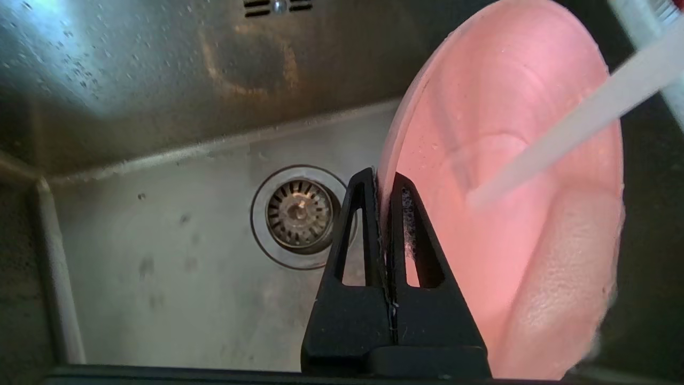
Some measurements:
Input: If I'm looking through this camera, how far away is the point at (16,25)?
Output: approximately 18.2 cm
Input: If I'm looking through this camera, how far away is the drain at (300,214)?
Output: approximately 36.8 cm
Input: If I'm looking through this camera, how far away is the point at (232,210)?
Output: approximately 35.1 cm
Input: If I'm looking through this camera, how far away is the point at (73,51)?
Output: approximately 20.6 cm
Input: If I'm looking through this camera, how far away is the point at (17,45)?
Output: approximately 19.2 cm
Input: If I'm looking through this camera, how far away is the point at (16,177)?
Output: approximately 28.8 cm
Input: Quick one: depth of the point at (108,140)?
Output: approximately 29.5 cm
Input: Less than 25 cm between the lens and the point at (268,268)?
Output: no
